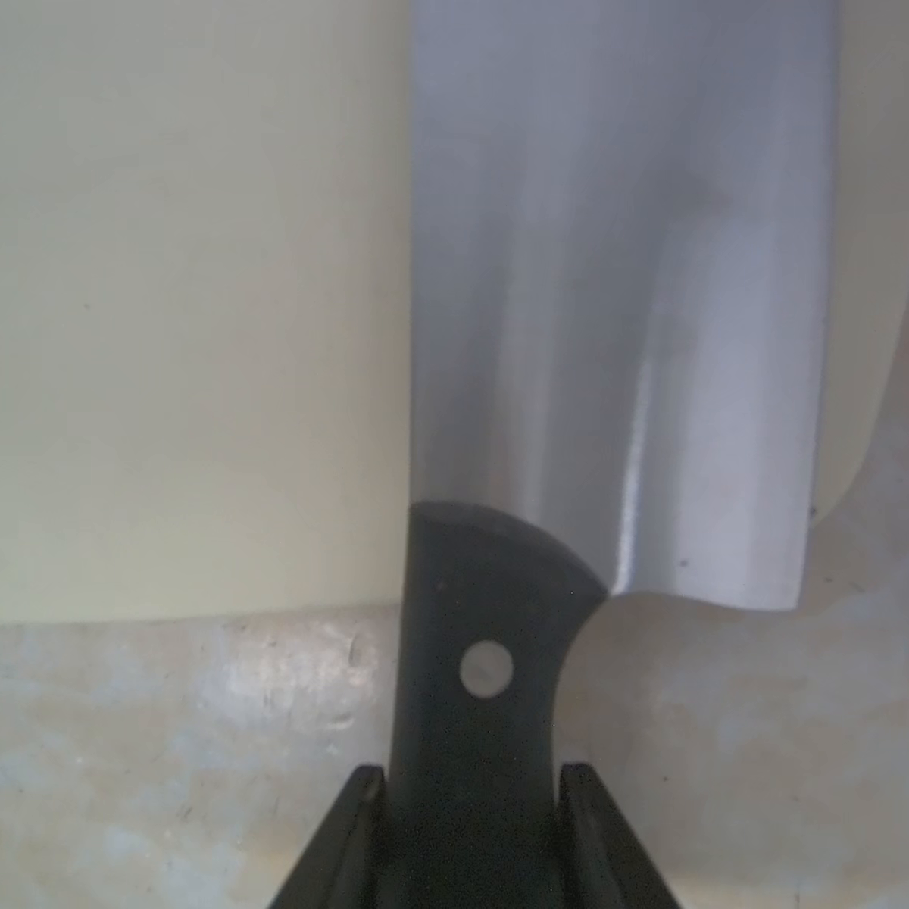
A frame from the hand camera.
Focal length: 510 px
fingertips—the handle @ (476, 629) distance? 1.3 in.
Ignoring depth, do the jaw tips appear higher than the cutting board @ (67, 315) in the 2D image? No.
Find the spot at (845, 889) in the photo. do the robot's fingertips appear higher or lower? Higher.
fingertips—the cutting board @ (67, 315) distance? 4.2 in.
